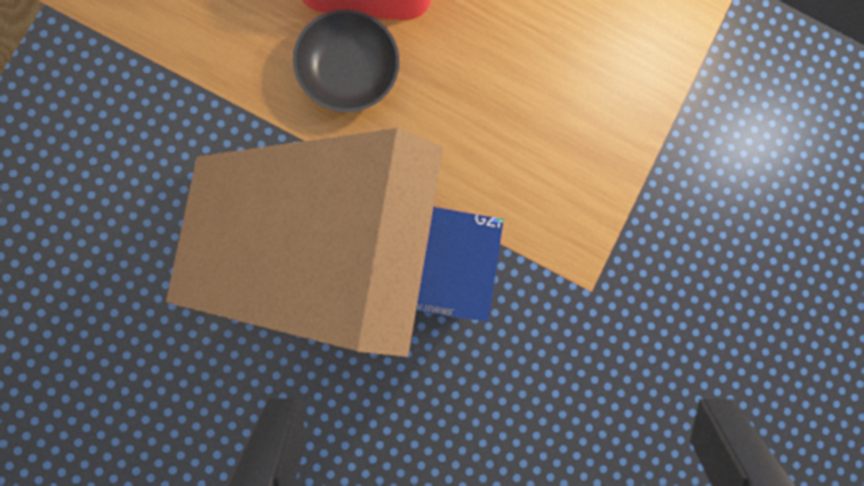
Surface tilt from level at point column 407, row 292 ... 40 deg
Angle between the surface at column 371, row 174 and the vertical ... 40 deg
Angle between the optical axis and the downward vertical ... 7 deg
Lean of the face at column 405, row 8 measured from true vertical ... 0 deg
